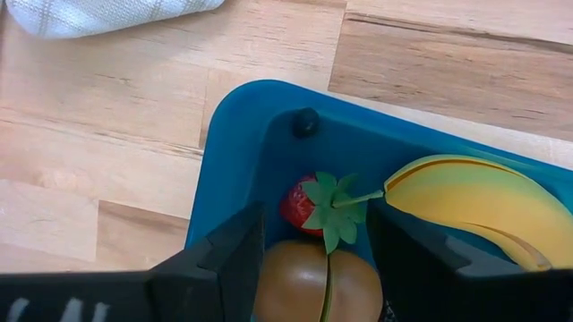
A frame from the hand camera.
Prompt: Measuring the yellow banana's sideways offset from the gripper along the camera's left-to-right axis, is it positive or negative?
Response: Positive

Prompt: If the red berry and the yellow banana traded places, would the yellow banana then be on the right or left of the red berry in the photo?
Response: Left

